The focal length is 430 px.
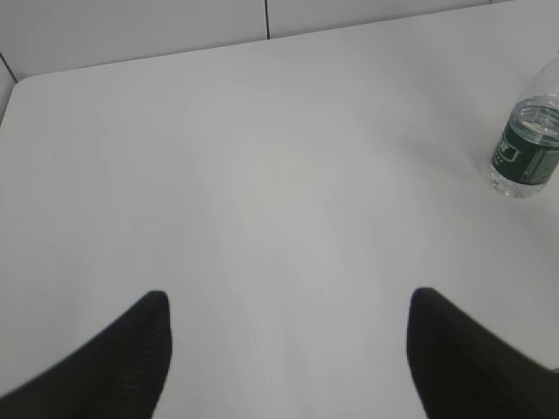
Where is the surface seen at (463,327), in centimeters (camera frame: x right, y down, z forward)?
(3.9, 2.8, 9.4)

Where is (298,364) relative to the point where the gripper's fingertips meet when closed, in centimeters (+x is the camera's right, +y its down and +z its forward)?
(1.1, 10.4, 23.1)

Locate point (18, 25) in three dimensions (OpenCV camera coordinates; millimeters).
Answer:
(-368, -240, 604)

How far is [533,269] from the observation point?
39.8 cm

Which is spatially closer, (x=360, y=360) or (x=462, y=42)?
(x=360, y=360)

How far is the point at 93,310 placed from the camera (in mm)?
392

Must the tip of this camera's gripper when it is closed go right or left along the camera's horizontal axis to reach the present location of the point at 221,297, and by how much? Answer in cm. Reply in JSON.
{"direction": "left", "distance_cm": 5.8}

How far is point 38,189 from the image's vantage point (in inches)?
19.63

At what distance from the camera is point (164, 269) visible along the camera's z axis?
1.374ft

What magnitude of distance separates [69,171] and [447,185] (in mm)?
439

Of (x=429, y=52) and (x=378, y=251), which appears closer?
(x=378, y=251)

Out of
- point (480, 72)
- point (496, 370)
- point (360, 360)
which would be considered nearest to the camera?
point (496, 370)

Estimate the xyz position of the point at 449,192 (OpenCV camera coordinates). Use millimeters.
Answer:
(181, -5, 466)

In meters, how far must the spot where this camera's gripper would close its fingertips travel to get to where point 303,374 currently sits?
0.25

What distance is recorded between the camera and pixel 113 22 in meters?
0.63

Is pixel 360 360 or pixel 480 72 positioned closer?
pixel 360 360

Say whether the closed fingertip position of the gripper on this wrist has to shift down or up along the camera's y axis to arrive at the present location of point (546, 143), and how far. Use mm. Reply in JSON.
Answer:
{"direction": "up", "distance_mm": 79}

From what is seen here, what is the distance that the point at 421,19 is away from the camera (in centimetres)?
71.0

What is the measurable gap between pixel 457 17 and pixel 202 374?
66.6 cm

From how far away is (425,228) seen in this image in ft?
1.43

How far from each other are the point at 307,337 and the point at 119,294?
7.09 inches

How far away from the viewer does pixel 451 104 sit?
56.2cm

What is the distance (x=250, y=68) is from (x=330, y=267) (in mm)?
364

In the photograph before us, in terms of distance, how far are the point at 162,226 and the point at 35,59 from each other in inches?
15.30

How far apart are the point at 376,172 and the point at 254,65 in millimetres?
279

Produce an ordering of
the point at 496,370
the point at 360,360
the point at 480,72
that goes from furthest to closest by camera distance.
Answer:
the point at 480,72 → the point at 360,360 → the point at 496,370

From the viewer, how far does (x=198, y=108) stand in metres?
0.59
